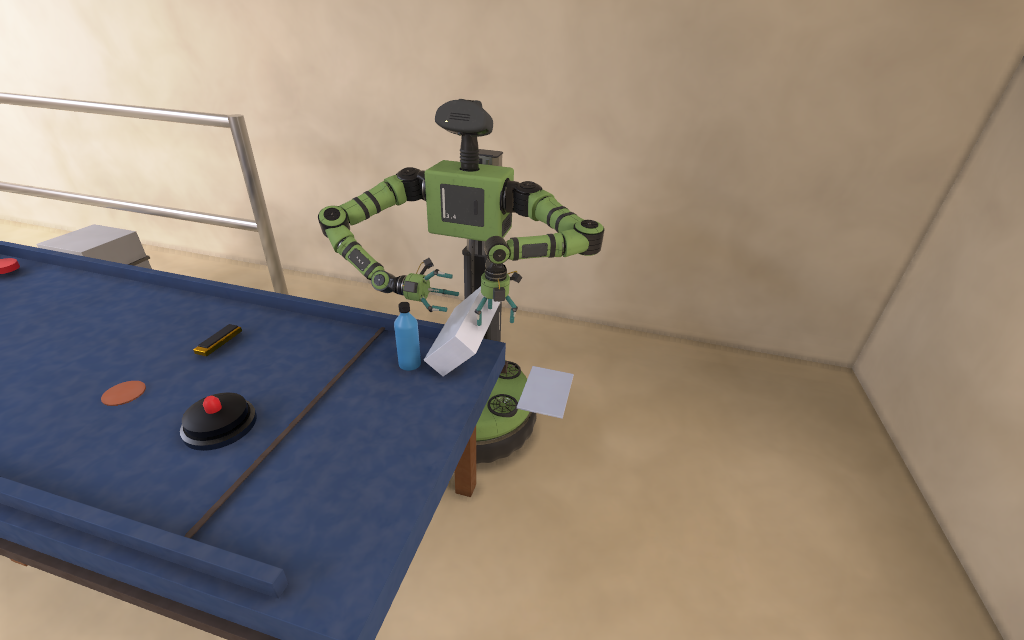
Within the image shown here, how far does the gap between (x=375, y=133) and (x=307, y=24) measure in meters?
0.648

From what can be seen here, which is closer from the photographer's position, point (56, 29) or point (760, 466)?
point (760, 466)

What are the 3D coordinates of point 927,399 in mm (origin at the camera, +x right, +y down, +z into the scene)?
(1881, 360, 2105)

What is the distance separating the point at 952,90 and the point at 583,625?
2662 millimetres

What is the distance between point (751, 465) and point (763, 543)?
0.400 meters

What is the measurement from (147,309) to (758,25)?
9.061 feet

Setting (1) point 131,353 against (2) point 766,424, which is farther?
(2) point 766,424

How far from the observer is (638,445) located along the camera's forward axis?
2205mm

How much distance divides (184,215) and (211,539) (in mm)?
2219

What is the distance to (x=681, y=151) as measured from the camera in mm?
2429

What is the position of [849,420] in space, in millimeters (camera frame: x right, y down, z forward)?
(1747, 520, 2406)

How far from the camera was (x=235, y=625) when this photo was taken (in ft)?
2.956

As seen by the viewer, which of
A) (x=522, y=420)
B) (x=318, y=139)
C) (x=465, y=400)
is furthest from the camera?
(x=318, y=139)

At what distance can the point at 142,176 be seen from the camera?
11.447ft

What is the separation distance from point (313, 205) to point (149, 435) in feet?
7.721

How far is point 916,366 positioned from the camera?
2.218 m

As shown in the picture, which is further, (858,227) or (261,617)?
(858,227)

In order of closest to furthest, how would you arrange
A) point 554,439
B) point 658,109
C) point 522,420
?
point 522,420, point 554,439, point 658,109

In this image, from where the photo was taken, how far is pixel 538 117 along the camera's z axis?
253.1 cm

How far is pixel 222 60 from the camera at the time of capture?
112.07 inches

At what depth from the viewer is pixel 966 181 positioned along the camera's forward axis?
2108mm

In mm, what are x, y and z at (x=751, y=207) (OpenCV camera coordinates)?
(1277, -600, 2478)

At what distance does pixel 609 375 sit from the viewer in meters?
2.641
